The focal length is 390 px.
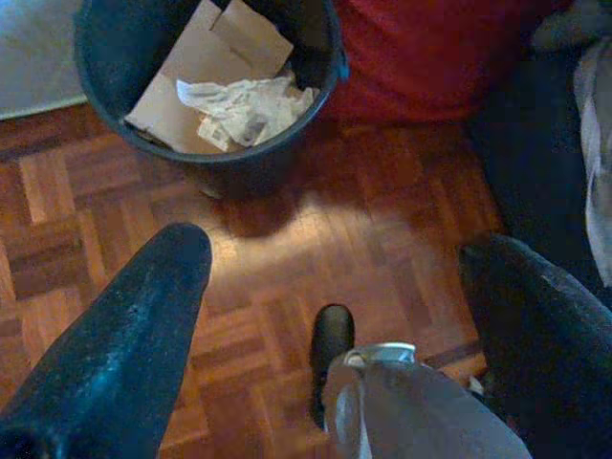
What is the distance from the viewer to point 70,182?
660 mm

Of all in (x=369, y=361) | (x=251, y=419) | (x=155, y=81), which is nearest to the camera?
(x=369, y=361)

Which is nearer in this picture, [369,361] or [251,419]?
[369,361]

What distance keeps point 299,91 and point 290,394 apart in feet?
1.534

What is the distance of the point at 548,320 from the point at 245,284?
1.954 ft

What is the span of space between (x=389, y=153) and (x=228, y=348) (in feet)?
1.440

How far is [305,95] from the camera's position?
535 millimetres

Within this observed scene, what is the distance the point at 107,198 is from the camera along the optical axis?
65.8cm

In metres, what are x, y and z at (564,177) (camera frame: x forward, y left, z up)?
(0.492, -0.337, 0.069)

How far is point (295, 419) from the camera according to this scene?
0.607 m

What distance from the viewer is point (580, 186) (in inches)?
18.48

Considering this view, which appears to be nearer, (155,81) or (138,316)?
(138,316)

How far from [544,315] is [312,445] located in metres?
0.624

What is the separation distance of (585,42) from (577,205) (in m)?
0.205

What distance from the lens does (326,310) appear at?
24.46 inches

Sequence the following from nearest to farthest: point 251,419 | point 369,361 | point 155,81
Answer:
point 369,361, point 155,81, point 251,419

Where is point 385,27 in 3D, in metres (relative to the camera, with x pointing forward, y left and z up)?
(0.491, -0.104, 0.263)

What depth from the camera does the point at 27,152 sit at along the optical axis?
0.664 meters

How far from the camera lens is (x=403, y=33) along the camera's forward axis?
1.644 ft

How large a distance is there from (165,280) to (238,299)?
1.901 feet

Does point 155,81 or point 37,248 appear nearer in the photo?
point 155,81

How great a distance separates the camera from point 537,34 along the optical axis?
52.6 centimetres

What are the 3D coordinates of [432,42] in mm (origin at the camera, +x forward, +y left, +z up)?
(517, -173, 256)
